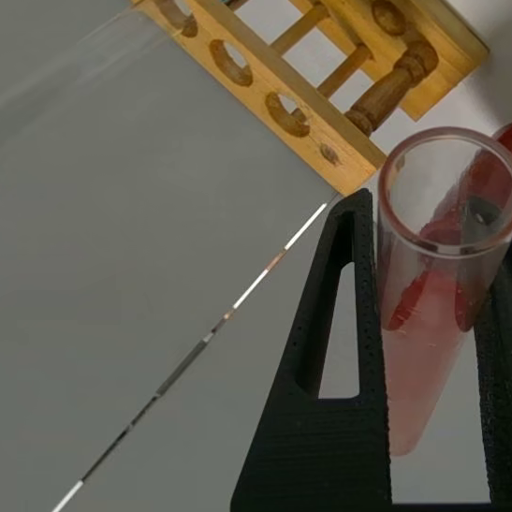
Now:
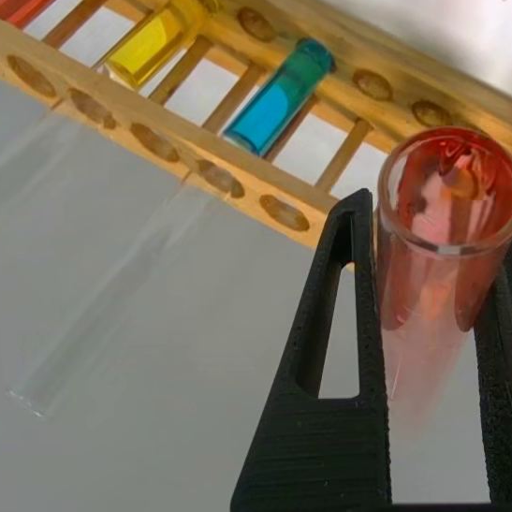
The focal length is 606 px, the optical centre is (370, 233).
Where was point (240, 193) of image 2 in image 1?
[192, 32]
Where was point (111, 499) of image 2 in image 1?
out of view
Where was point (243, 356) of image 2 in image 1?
[143, 212]
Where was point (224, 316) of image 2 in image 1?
[131, 169]
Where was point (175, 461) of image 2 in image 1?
[52, 295]
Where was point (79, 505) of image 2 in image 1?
out of view
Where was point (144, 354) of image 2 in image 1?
[40, 185]
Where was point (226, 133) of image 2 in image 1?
out of view
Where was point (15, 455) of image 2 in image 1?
out of view
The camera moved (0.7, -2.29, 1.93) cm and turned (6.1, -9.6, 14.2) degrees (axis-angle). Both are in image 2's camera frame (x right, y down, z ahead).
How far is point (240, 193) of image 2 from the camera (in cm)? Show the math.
Same point in image 1: (192, 32)
Lens distortion: small
Corrected for the turn = (192, 32) rotated by (-6.1, 9.6, -14.2) degrees = (267, 141)
Parallax in y = 141 − 193 = -52 px
Pixels from centre = 141 − 233 = -92 px
Depth = (focal length × move down − pixels from centre × move ahead) / parallax = (606 × (-2.29) − (-92) × 1.93) / (-52) = (-1387.74 − (-177.56)) / (-52) = -1210.18 / (-52) = 23.3 cm
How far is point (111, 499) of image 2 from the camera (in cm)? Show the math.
Same point in image 1: out of view, so can't triangulate
Depth by eye ≈ 36.7 cm
